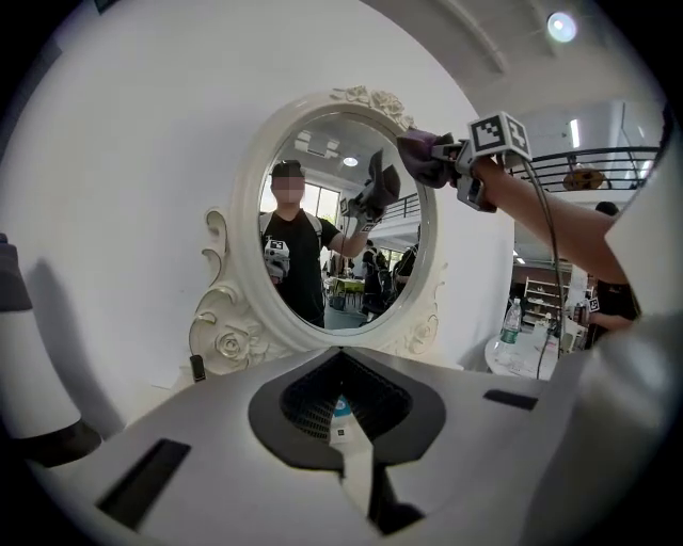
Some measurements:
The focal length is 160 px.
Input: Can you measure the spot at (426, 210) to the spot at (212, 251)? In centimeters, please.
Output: 53.1
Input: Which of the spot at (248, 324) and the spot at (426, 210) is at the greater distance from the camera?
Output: spot at (426, 210)
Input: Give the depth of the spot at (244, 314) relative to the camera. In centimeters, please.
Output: 25.8
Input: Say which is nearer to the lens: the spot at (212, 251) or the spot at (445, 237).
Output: spot at (212, 251)
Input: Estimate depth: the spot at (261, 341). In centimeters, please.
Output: 27.5
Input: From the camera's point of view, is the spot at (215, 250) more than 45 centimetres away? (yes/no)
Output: no
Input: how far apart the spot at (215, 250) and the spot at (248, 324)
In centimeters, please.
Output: 14.2
